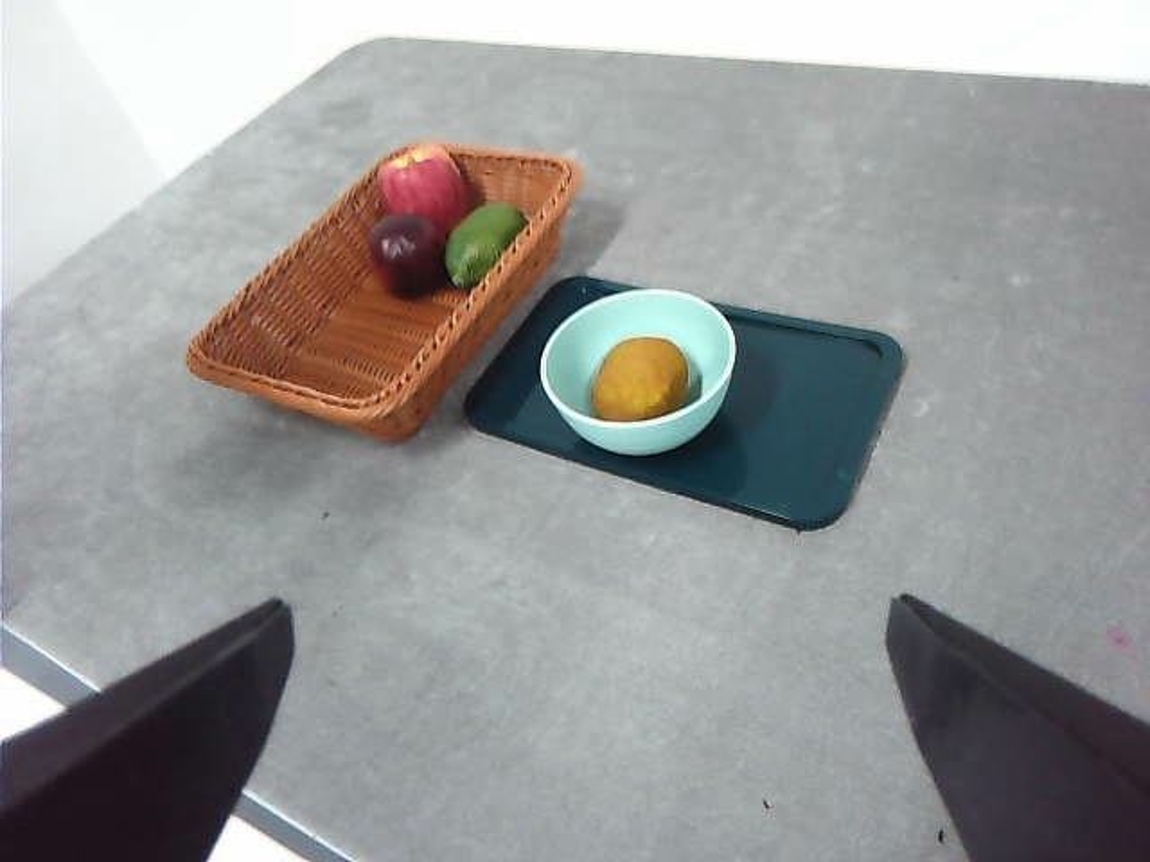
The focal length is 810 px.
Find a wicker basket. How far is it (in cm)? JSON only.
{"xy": [326, 324], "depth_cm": 65.0}
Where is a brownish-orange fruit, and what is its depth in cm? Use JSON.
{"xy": [642, 378], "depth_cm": 49.2}
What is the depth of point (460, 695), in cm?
42.9
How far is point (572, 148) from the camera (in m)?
0.776
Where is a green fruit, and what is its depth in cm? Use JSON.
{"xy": [482, 239], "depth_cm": 60.6}
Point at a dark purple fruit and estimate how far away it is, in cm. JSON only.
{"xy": [408, 248], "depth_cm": 61.1}
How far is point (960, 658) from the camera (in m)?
0.101
